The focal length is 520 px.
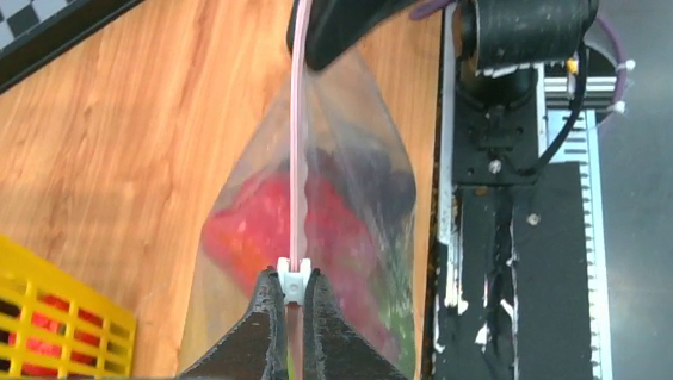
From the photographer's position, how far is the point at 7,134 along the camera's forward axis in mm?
556

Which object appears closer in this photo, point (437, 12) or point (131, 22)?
point (437, 12)

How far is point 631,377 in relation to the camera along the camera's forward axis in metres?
0.381

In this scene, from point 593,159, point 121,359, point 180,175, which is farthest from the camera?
point 180,175

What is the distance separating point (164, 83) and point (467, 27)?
1.072 feet

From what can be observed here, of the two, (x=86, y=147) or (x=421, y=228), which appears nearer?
(x=421, y=228)

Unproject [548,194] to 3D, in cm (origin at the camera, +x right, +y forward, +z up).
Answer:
(17.5, 44.0, -0.5)

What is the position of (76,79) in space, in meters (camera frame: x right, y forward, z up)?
(-0.293, 0.570, 0.125)

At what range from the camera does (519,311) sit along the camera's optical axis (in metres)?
0.407

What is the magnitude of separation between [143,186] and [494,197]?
0.330 m

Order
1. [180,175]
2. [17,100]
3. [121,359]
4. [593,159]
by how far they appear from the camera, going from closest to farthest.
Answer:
1. [121,359]
2. [593,159]
3. [180,175]
4. [17,100]

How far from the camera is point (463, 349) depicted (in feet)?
1.328

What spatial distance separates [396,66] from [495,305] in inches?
9.58

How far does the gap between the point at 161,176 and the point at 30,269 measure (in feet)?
0.714

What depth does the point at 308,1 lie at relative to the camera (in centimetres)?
15.0

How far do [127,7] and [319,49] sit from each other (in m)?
0.526

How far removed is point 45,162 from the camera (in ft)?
1.747

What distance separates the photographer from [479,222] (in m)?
0.442

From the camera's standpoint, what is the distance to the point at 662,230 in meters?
0.418

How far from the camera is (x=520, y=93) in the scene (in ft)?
1.483

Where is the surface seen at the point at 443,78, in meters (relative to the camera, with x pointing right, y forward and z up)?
(0.100, 0.501, 0.105)

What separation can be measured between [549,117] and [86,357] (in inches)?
16.87

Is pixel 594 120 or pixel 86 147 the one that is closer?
pixel 594 120
